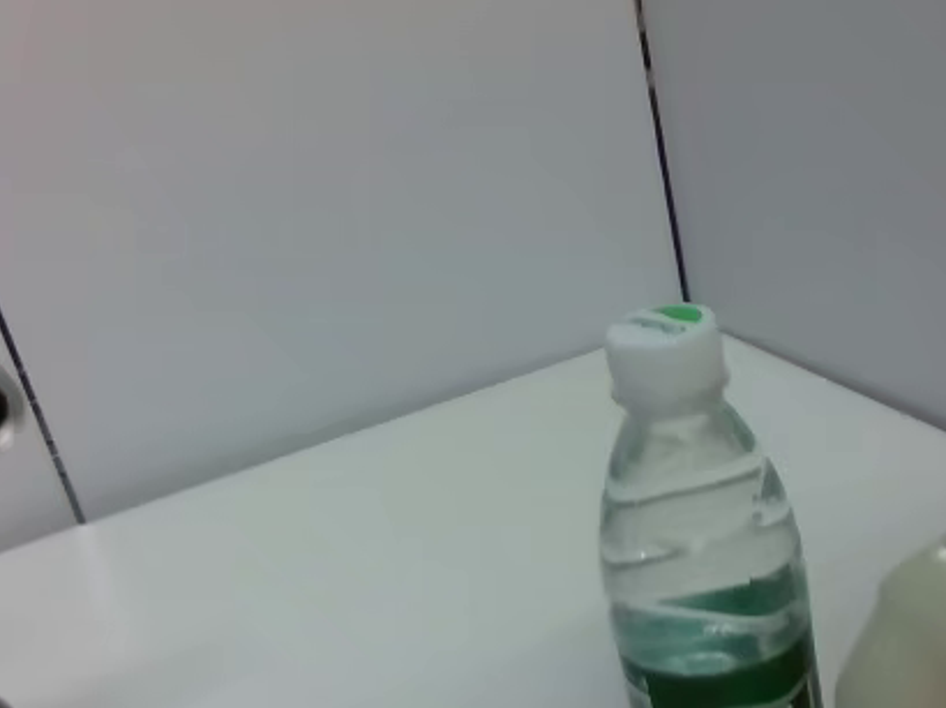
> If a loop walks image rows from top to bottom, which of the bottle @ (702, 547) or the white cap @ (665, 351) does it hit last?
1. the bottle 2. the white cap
1
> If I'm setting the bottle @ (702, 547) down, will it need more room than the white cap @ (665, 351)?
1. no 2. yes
2
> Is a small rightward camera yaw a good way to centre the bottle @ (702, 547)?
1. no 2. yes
2
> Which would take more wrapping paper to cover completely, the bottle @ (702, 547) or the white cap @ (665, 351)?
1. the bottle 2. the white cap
1
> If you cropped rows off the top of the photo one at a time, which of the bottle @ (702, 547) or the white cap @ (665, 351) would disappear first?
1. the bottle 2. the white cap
2
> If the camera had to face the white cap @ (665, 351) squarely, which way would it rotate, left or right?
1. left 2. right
2
